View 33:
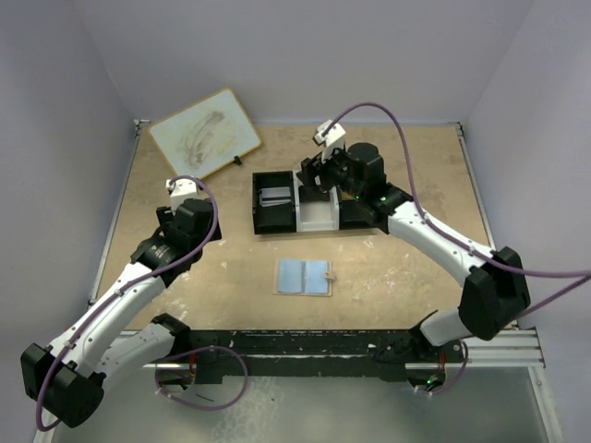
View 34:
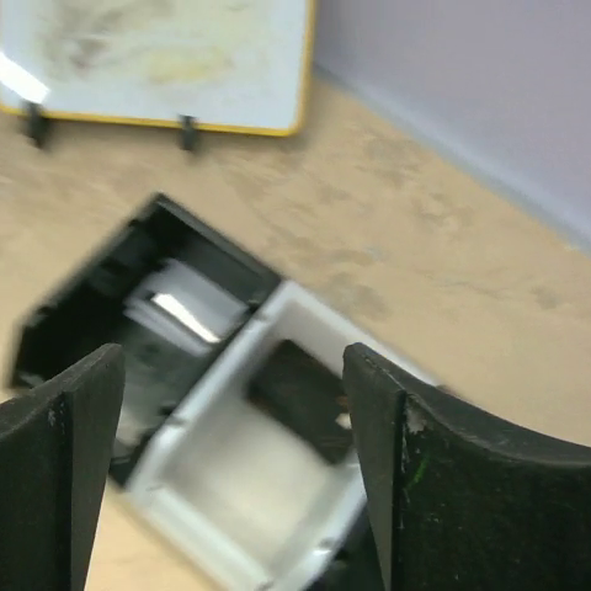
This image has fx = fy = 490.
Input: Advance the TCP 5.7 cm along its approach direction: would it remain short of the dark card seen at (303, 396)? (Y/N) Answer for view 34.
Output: Y.
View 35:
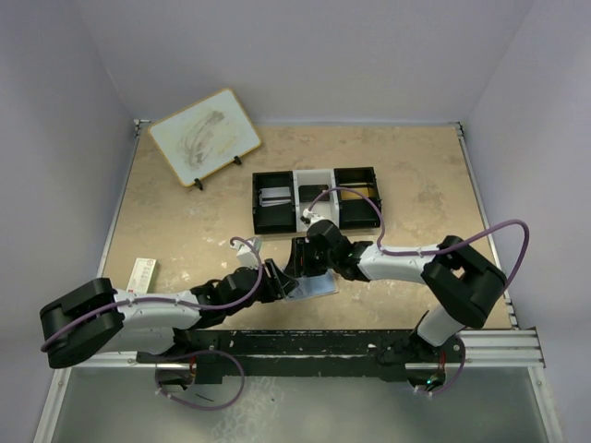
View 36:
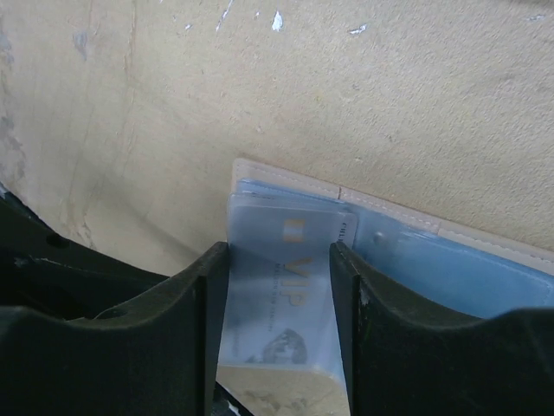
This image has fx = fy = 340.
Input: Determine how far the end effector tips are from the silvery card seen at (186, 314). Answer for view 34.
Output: 25.2 cm, roughly.
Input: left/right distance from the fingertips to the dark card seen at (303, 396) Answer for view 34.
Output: For the dark card seen at (303, 396): 5.2 cm to the right.
